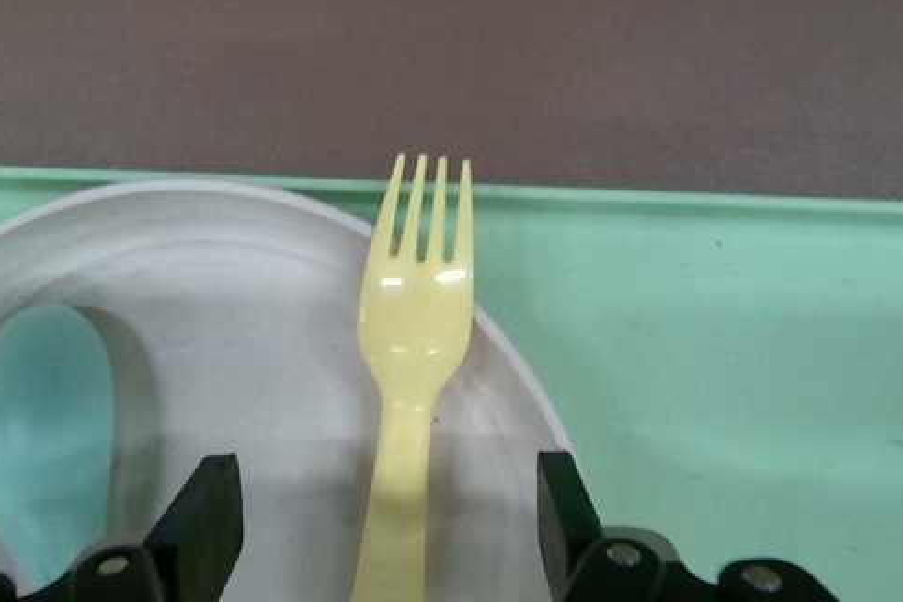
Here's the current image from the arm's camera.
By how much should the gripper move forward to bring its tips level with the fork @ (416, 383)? around 0.7 centimeters
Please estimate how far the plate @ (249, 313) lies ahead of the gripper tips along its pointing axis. around 3.2 centimeters
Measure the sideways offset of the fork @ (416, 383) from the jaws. 0.6 centimeters right
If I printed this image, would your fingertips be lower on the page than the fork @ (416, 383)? yes
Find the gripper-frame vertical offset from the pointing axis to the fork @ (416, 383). 2.1 centimeters up
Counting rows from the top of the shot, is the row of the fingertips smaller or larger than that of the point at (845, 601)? smaller
